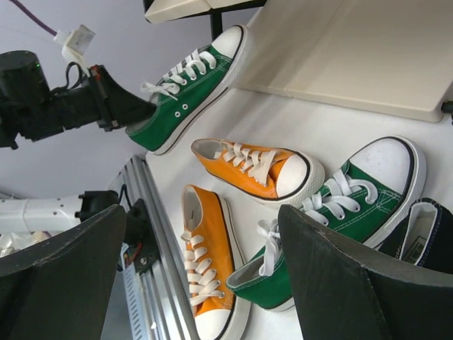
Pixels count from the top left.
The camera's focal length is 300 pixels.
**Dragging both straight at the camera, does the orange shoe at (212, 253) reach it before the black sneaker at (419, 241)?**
no

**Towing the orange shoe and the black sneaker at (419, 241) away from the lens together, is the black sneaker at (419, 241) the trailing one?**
yes

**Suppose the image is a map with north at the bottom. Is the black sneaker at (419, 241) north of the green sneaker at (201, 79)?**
yes

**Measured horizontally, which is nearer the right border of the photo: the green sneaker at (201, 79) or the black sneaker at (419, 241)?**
the black sneaker

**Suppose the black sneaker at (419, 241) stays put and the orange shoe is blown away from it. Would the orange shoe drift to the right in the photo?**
no

